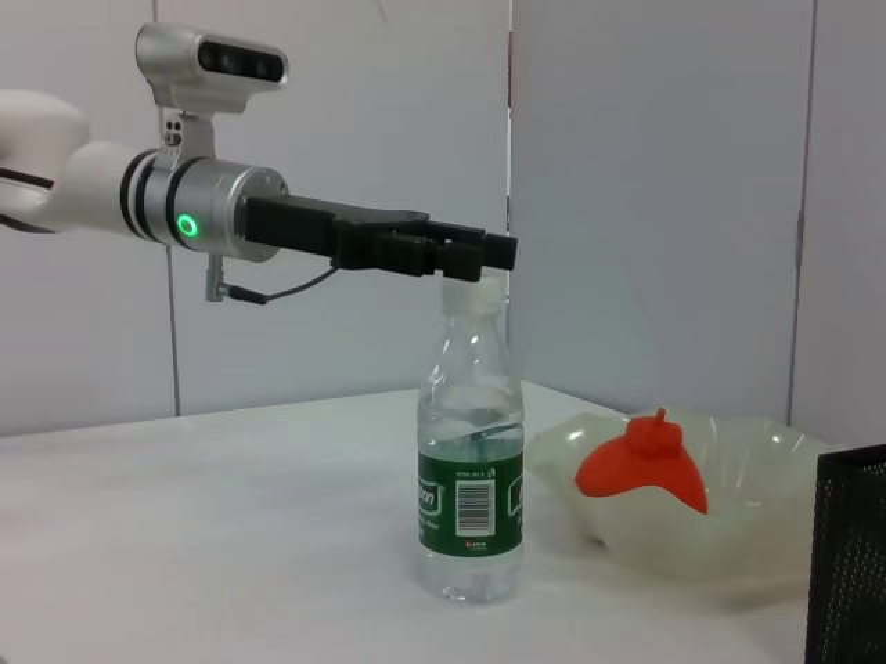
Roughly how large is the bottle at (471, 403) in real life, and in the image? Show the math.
True size ~ 17.6 cm
Opposite edges: (471, 284), (471, 601)
Size in pixels = 601 - 284 = 317 px
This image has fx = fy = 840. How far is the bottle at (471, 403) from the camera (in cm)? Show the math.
Depth = focal length * true size / size in pixels = 840 * 17.6 / 317 = 46.6 cm
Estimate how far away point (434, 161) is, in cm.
98.3
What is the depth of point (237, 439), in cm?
80.0
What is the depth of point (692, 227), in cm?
80.5
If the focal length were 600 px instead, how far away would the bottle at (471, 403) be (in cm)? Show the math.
Depth = focal length * true size / size in pixels = 600 * 17.6 / 317 = 33.3 cm
